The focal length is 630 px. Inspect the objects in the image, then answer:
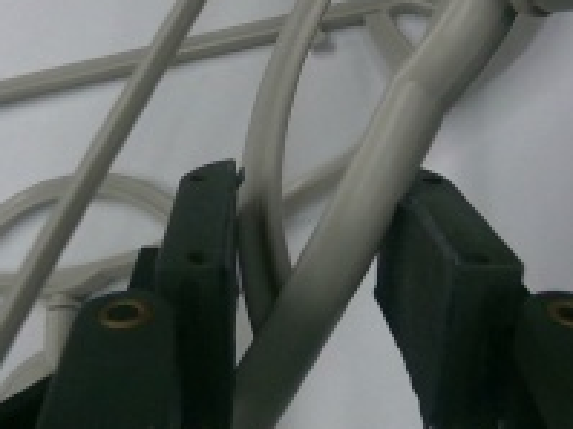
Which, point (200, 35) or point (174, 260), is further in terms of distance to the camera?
point (200, 35)

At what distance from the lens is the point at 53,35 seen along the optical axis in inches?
11.82

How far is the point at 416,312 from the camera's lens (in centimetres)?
8.9

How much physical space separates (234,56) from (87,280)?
0.11 metres

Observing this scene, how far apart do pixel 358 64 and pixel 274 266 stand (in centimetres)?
16.7

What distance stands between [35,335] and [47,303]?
0.052 feet

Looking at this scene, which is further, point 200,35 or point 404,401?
point 200,35

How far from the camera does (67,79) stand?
0.28 meters

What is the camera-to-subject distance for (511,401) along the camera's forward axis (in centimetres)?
7.3

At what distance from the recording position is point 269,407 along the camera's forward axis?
9.6 centimetres

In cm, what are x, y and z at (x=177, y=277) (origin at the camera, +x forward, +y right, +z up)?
(7.8, -1.4, -0.8)

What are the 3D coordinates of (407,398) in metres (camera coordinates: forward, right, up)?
(0.214, 0.040, -0.061)

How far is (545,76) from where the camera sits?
0.23 meters

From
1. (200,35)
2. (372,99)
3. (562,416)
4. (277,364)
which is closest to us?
(562,416)

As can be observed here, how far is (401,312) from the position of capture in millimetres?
95

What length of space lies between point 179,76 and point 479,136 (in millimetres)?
130

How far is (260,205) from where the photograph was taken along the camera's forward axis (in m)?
0.11

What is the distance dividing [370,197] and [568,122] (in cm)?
16.6

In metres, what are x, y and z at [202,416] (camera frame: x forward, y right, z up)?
(0.082, -0.011, -0.026)

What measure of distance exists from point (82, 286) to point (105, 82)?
0.10m

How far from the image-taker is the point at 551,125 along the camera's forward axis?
229 millimetres

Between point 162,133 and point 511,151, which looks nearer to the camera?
point 511,151

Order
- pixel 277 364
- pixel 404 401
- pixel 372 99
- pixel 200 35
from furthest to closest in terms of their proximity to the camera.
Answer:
pixel 200 35, pixel 372 99, pixel 404 401, pixel 277 364
